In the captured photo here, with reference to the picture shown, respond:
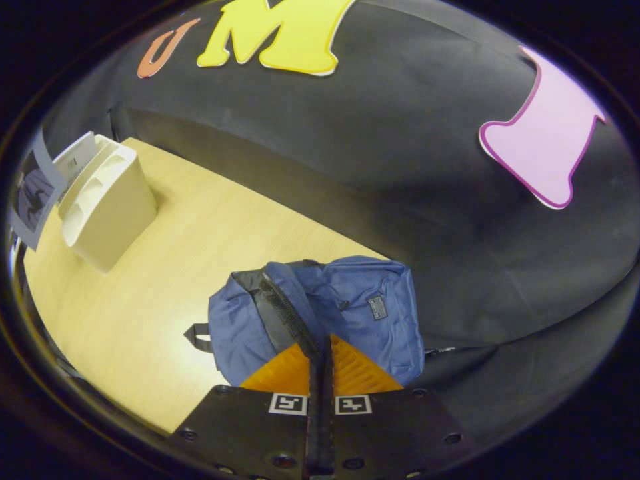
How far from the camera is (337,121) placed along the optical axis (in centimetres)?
28.7

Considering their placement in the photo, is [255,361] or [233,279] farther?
[233,279]

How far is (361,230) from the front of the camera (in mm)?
469

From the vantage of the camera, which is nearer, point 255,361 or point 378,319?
point 255,361

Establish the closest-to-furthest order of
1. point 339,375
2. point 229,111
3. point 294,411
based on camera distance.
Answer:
point 294,411 → point 339,375 → point 229,111

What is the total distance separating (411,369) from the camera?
0.306m

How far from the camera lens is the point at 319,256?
48.3cm

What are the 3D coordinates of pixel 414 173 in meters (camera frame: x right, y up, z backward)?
(0.138, 0.114, -0.292)

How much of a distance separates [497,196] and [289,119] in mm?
349

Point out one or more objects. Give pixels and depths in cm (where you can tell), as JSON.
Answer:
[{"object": "blue schoolbag", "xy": [364, 313], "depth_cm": 36.4}, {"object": "bookshelf", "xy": [111, 207]}, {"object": "held book", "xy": [34, 193]}]

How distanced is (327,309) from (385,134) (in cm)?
32.9

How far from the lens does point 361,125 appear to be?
274mm

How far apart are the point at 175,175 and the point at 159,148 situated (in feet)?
0.824

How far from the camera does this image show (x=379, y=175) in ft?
1.079

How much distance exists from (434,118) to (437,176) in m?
0.097

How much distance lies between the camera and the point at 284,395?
0.065m

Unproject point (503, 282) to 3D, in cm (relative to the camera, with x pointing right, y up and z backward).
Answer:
(37.4, -8.5, -32.4)

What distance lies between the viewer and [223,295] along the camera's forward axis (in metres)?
0.348
